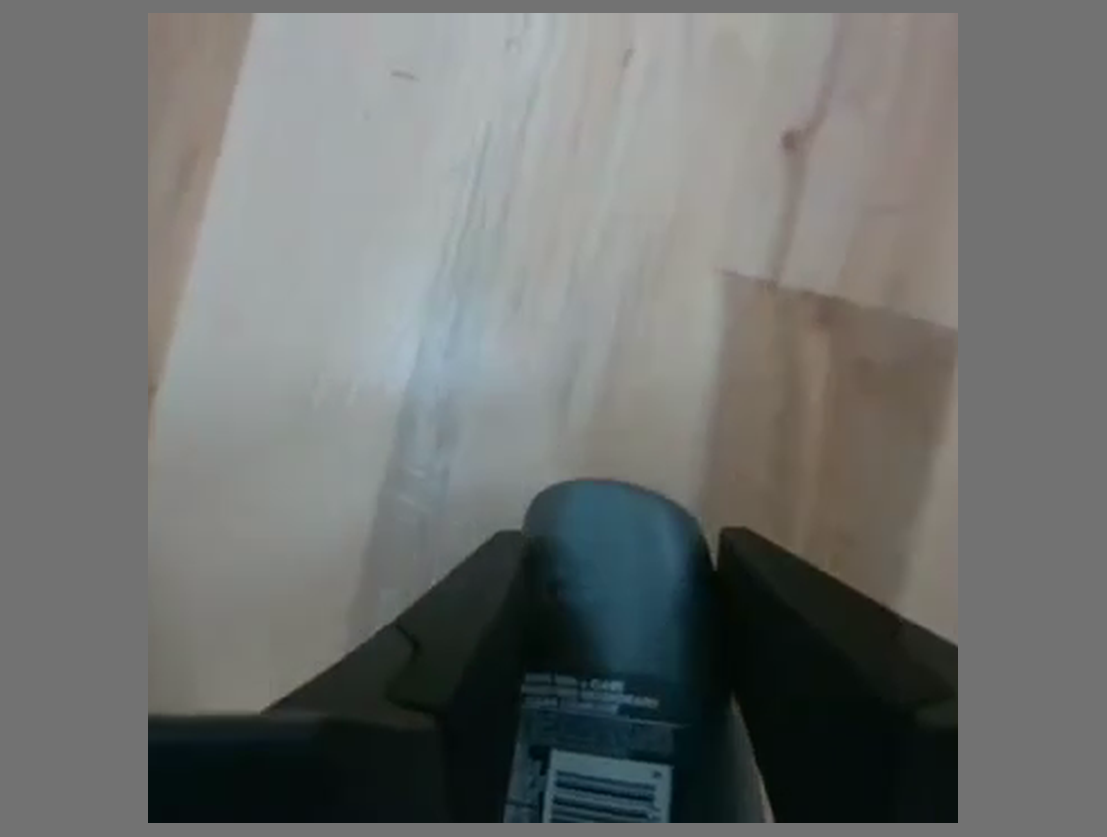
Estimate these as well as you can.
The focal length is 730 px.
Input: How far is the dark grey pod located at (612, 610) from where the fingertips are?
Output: 20 mm.
